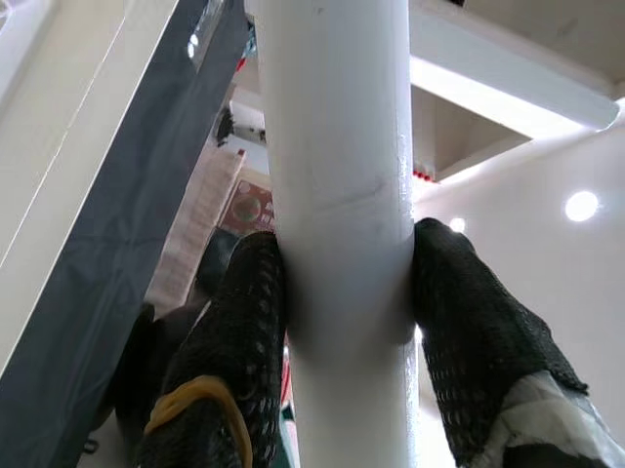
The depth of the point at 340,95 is 0.073 meters.
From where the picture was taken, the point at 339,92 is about 0.073 meters away.
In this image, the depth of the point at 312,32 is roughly 0.072 meters.
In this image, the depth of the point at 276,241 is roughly 0.089 meters.
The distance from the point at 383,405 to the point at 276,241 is 0.045 meters.
